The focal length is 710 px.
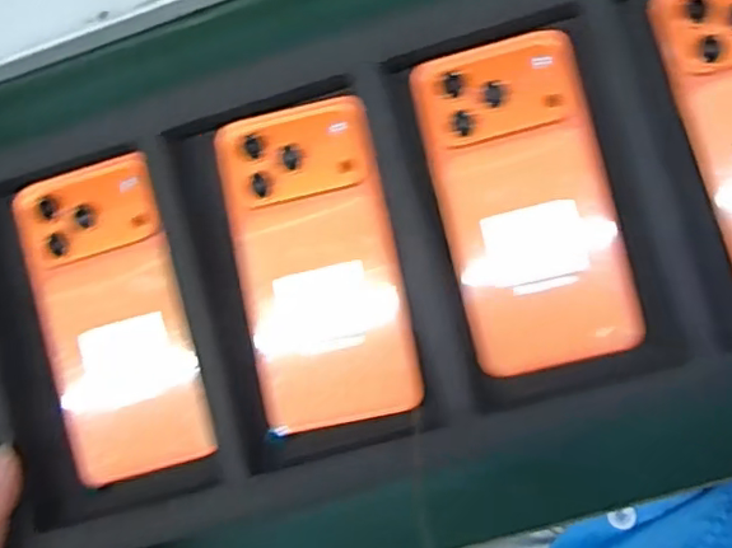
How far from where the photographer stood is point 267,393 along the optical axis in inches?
14.31

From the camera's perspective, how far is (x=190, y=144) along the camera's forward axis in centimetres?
36.9

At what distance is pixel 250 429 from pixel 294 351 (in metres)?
0.04

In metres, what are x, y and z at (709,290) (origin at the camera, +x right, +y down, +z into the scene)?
(0.163, 0.008, 0.326)

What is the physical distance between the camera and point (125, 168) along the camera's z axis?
0.38m

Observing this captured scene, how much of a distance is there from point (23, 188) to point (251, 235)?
127 mm

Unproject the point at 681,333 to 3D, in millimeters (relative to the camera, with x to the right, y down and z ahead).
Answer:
(148, 28, 324)

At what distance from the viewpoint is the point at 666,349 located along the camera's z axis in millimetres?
328

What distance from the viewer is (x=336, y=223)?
1.194 ft

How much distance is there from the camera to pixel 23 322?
15.19 inches

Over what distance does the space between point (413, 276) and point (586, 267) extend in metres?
0.09

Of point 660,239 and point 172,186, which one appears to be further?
point 172,186

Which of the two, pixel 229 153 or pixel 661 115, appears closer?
pixel 661 115

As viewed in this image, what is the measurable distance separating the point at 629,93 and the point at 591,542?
31.8 cm

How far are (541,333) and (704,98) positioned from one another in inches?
5.47

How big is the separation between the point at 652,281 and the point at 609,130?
2.99 inches

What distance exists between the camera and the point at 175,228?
0.36 m

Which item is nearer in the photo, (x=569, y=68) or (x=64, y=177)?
(x=569, y=68)

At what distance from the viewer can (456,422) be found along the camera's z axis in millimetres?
344

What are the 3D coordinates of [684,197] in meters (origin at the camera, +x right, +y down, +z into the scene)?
(0.152, -0.036, 0.330)

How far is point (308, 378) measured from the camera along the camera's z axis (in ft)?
1.19
